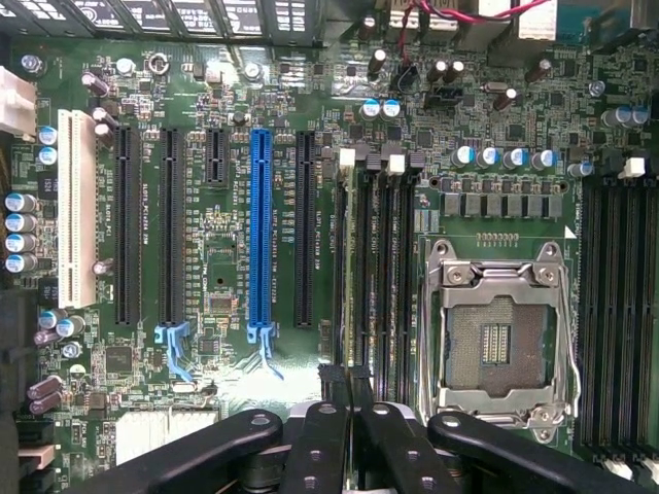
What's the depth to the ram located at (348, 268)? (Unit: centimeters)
The ram located at (348, 268) sits about 19.2 cm away.
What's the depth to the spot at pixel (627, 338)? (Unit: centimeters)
The spot at pixel (627, 338) sits about 20.5 cm away.
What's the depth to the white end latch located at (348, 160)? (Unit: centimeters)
The white end latch located at (348, 160) sits about 17.7 cm away.
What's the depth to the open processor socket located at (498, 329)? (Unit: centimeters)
The open processor socket located at (498, 329) sits about 20.0 cm away.
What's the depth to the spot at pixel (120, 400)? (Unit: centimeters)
The spot at pixel (120, 400) sits about 19.2 cm away.
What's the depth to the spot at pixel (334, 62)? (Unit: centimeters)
The spot at pixel (334, 62) sits about 19.4 cm away.
